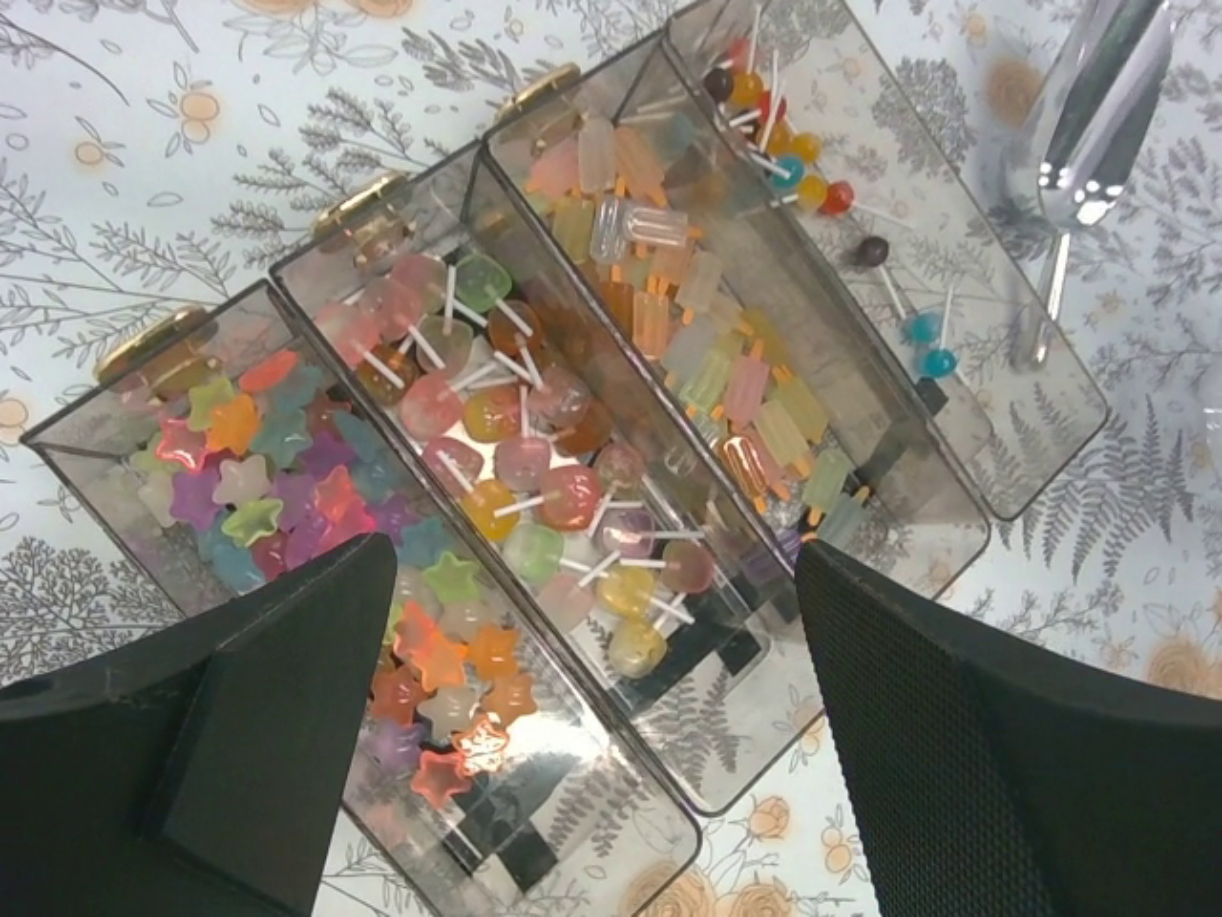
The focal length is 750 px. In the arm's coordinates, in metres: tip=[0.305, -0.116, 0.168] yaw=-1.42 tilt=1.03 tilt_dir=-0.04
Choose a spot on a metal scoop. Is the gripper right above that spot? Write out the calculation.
Metal scoop: at (1075, 151)
Where the gripper would land: (506, 556)
Error right in the picture: about 0.262 m
Error up in the picture: about 0.186 m
Picture right, in the arm's axes = (cos(yaw), sin(yaw)) = (cos(-1.42), sin(-1.42)) = (0.150, -0.989)
Picture up, in the arm's axes = (-sin(yaw), cos(yaw)) = (0.989, 0.150)
Move = error right * picture right + error up * picture up = 0.262 * (0.150, -0.989) + 0.186 * (0.989, 0.150) = (0.223, -0.231) m
Target = tip + move = (0.305, -0.116) + (0.223, -0.231) = (0.528, -0.347) m
Distance to move = sqrt(0.223^2 + (-0.231)^2) = 0.321 m
Lined up (within 0.02 m)? 0.321 >= 0.02, so no
